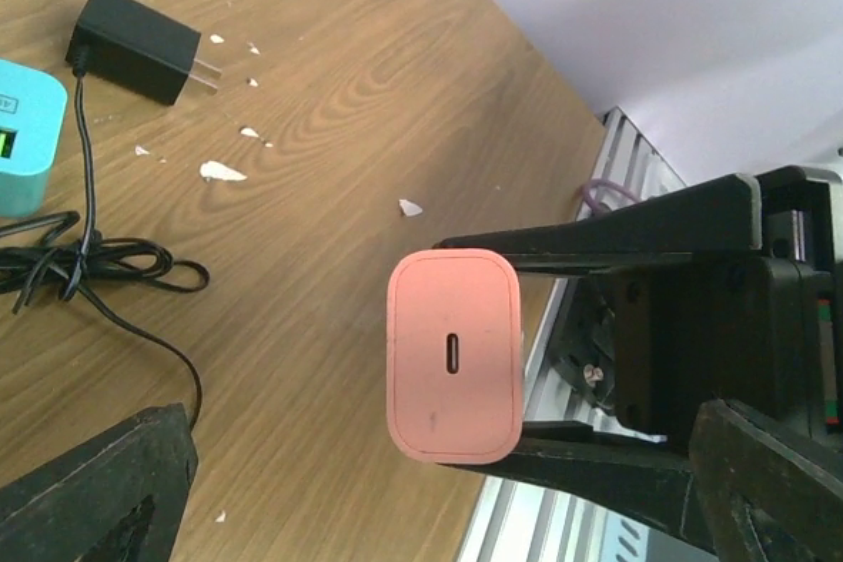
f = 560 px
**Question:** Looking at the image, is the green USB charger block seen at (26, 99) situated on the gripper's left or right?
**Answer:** Left

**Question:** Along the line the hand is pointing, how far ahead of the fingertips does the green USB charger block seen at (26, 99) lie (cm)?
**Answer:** 13.5 cm

